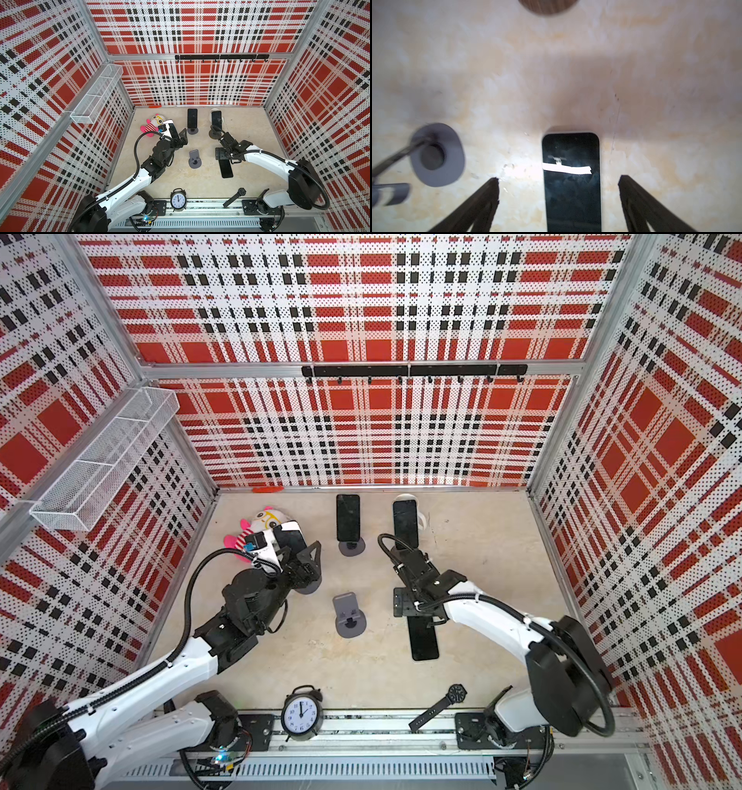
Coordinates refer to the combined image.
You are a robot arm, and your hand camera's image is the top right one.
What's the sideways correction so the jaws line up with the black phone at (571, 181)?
Right 18 millimetres.
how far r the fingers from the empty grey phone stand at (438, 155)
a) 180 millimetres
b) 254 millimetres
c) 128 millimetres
a
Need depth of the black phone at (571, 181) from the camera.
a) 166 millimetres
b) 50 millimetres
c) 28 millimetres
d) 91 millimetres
a
